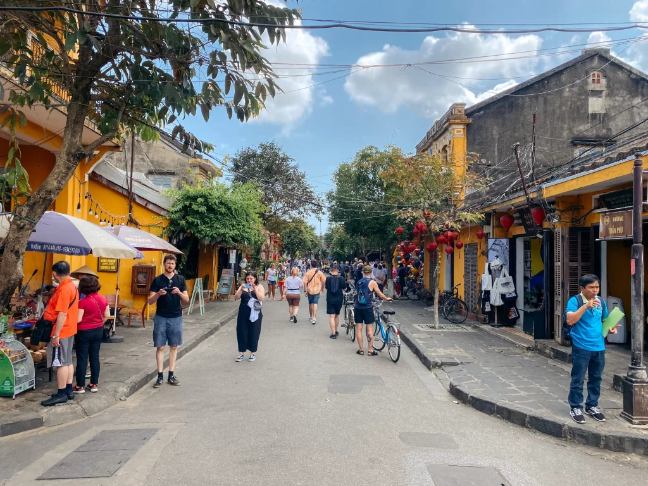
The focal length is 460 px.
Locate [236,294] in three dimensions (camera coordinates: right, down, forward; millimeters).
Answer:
(-1588, 935, 8383)

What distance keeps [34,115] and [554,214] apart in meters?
10.6

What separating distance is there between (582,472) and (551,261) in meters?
6.78

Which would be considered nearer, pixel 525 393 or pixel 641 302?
pixel 641 302

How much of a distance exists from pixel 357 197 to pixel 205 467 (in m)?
22.9

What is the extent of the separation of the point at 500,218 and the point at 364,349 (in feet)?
18.2

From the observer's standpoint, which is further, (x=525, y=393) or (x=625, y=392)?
(x=525, y=393)

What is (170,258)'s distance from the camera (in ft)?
22.8

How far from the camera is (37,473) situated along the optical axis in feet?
13.5

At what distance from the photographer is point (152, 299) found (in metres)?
6.93

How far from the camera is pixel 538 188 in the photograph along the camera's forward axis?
9.75 m

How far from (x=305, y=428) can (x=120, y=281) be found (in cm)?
979

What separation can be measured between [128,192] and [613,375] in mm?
12222

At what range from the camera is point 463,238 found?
16672 millimetres

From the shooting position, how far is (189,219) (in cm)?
1464

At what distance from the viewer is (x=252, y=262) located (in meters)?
28.8

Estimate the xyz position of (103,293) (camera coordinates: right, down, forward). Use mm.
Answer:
(-6105, 1410, 12805)

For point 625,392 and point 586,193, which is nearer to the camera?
point 625,392

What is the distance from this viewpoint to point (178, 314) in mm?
7055

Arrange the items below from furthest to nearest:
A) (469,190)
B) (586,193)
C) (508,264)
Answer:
(469,190), (508,264), (586,193)

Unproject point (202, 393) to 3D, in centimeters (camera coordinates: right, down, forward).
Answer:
(-176, 218, 670)

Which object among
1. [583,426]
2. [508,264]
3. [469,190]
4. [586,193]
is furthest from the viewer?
[469,190]

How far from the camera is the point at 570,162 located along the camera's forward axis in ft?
34.3
